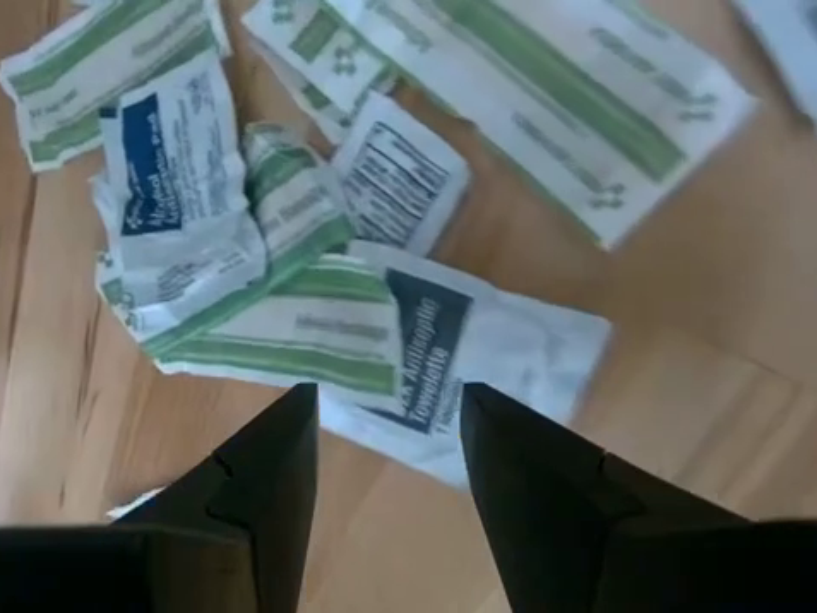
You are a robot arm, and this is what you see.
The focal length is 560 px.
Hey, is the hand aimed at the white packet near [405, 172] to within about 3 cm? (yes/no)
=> no
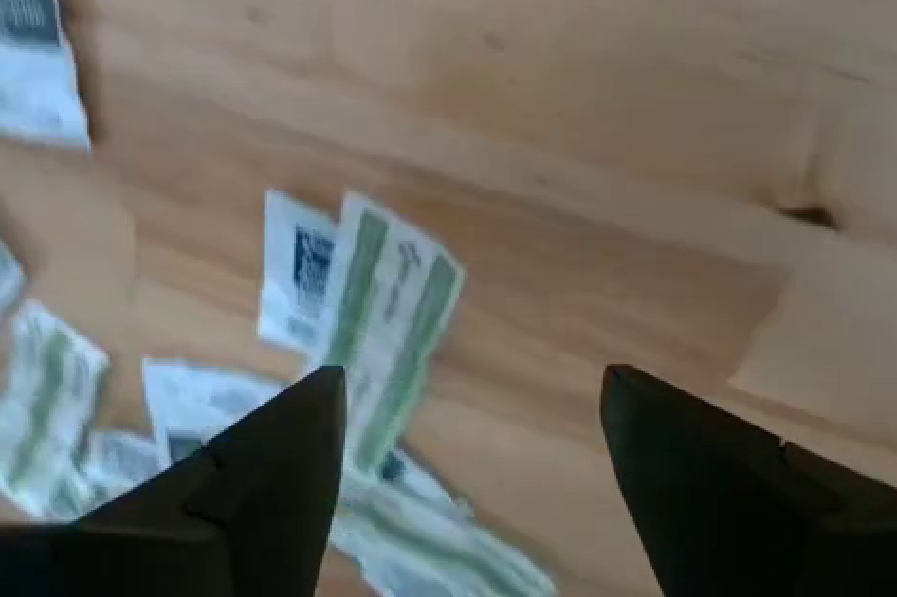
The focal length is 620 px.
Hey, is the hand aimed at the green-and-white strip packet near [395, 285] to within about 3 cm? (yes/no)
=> yes
